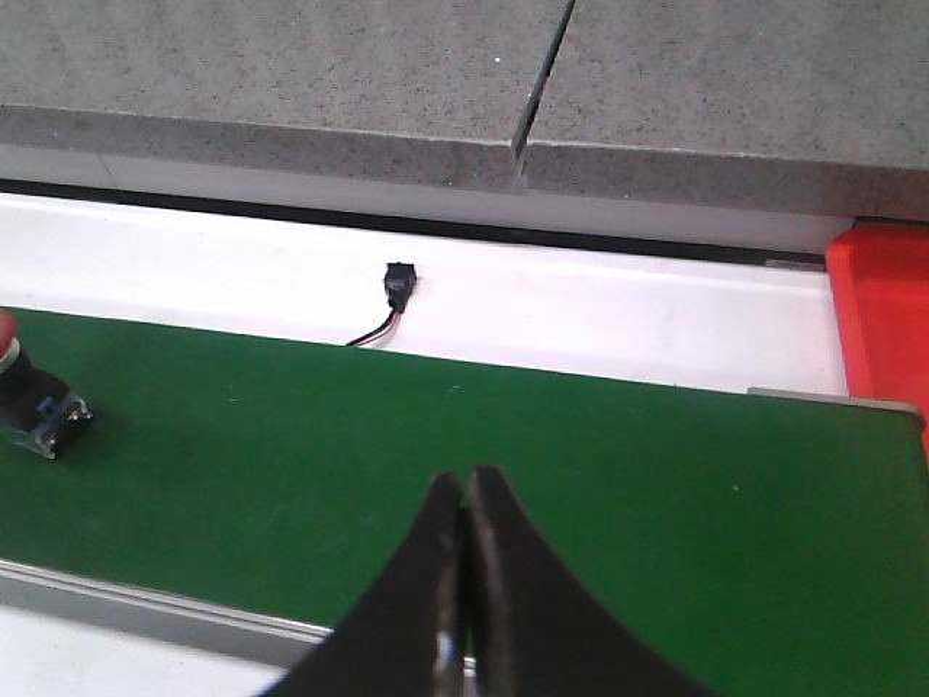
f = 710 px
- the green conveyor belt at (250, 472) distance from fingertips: 254 millimetres
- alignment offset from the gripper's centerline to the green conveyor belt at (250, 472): 106 millimetres to the left / 114 millimetres down
